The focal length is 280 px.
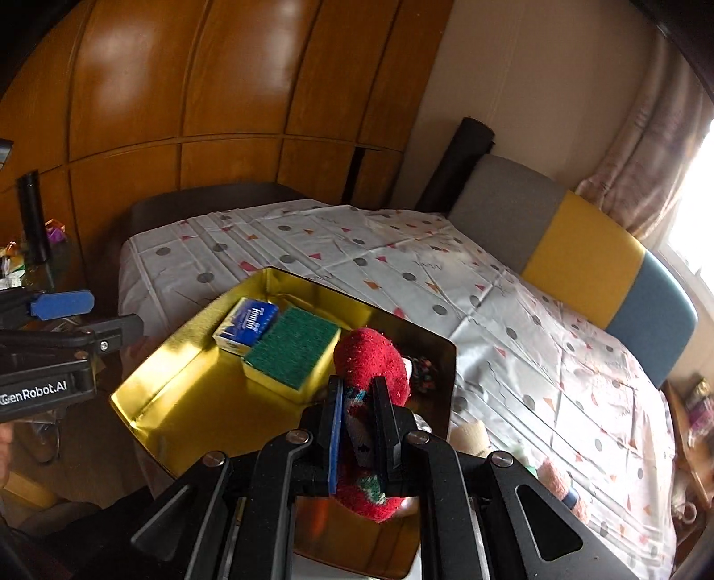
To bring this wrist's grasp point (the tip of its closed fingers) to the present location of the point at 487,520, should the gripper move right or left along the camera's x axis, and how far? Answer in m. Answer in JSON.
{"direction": "right", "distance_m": 0.035}

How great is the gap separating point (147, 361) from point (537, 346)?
0.649 m

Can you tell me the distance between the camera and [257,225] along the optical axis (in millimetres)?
562

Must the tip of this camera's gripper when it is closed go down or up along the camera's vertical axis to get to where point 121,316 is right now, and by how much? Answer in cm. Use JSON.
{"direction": "up", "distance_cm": 3.3}

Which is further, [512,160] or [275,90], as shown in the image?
[512,160]

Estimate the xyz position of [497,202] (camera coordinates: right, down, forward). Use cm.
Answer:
(53.6, -40.9, 87.3)

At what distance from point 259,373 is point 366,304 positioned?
0.158 metres

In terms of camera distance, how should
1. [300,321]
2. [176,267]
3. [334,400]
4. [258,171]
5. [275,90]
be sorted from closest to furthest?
[334,400], [300,321], [176,267], [275,90], [258,171]

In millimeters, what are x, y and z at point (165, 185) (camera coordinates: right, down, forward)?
(-603, -401, 653)

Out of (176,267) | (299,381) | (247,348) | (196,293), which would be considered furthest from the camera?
(176,267)

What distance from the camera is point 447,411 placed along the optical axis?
0.814ft

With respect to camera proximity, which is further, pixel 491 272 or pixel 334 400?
pixel 491 272

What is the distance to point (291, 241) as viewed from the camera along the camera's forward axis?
540mm

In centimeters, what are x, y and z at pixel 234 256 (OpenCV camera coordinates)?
(-21.7, -9.8, 45.3)

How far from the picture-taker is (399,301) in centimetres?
45.9

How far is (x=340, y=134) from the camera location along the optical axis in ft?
3.299

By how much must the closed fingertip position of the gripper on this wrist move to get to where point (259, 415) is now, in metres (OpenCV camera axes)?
(-0.096, 0.067, 0.120)

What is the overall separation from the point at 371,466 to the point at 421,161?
1.539 meters

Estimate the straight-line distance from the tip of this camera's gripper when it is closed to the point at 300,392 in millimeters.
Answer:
140

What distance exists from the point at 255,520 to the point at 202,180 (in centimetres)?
98.2

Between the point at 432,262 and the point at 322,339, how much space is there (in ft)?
1.295

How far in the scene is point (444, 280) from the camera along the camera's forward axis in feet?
1.822

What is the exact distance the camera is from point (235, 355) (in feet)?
0.970

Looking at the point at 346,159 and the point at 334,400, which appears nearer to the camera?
the point at 334,400

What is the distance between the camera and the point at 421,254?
2.011 ft

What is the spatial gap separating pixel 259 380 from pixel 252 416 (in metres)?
0.040

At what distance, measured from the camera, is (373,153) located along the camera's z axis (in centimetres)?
118.0
